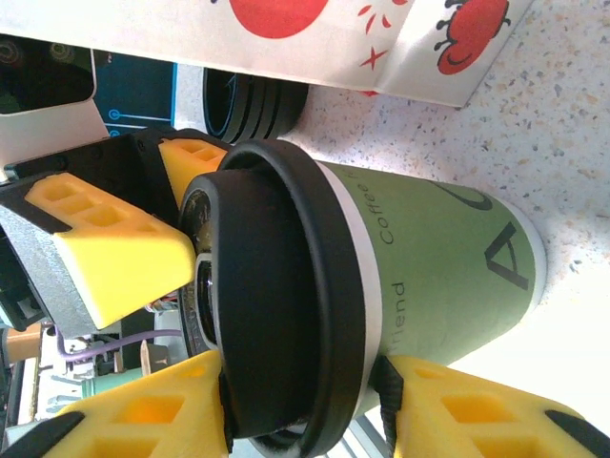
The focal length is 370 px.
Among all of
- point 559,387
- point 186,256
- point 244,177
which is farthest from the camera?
point 559,387

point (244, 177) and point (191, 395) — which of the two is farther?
point (244, 177)

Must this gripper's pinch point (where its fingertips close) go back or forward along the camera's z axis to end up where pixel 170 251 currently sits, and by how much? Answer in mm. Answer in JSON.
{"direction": "forward", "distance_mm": 21}

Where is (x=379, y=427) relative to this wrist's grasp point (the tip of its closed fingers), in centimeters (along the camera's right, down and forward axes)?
(4.4, 8.6, 13.7)

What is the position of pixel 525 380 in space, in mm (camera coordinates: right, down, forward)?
(89, 60, 150)

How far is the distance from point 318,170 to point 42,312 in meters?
0.140

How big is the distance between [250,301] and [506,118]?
13.4 centimetres

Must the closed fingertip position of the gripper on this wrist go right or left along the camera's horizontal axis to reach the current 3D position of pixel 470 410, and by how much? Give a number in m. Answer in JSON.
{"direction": "right", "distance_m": 0.030}

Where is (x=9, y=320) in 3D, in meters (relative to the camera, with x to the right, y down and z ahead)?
(-0.121, 0.036, 0.151)

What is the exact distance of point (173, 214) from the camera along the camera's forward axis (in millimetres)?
183

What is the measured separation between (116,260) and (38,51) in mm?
91

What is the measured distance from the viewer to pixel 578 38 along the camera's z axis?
0.421ft

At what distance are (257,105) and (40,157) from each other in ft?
0.468

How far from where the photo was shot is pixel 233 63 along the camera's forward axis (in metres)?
0.112

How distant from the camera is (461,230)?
11.5 centimetres

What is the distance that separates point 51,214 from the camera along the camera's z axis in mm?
114

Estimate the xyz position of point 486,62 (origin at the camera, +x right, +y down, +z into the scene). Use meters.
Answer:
(0.076, -0.072, 0.156)

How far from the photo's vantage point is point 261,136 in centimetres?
27.7

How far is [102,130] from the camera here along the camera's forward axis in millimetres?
171

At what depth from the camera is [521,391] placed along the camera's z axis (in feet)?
0.226

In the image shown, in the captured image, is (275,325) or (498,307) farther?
(498,307)

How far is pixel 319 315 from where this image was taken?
0.254ft

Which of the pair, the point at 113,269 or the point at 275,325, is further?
the point at 113,269

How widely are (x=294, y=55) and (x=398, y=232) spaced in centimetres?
6.6

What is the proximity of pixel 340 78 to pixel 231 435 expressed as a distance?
0.384 feet

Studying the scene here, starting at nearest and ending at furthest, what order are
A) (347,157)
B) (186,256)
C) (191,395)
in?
(191,395)
(186,256)
(347,157)

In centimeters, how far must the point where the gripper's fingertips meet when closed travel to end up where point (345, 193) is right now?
4.6
